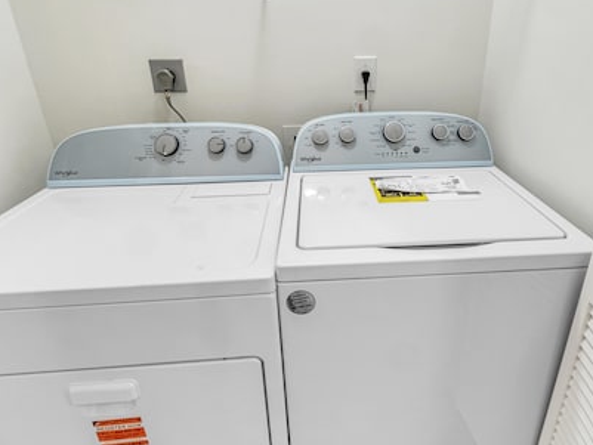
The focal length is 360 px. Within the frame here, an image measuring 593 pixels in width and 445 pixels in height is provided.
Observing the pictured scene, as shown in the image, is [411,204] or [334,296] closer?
[334,296]

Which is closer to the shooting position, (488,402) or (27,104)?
(488,402)

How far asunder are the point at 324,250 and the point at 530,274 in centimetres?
47

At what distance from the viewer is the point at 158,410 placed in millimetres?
963

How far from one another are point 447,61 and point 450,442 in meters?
1.29

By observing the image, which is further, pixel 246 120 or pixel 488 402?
pixel 246 120

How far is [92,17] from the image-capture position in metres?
1.29

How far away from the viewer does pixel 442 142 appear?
48.4 inches

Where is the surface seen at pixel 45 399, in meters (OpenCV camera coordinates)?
(-0.54, 0.38, 0.94)

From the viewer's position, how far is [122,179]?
4.23ft

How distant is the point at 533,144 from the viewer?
1.05 meters

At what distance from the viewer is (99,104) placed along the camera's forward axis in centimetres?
145

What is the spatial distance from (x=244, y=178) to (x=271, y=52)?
0.51m

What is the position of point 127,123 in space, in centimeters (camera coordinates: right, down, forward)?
(-65, -41, 147)

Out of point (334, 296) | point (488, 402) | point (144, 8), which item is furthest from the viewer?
point (144, 8)

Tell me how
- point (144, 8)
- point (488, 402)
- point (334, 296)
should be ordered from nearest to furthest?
point (334, 296)
point (488, 402)
point (144, 8)

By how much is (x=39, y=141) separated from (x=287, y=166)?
935mm

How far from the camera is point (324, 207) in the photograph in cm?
101

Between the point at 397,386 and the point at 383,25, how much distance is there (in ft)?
3.94

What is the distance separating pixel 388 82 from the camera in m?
1.35

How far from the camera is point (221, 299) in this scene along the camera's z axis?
797 millimetres

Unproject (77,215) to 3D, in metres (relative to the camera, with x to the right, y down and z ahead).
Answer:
(-0.60, -0.04, 1.10)

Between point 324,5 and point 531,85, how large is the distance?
0.78 meters
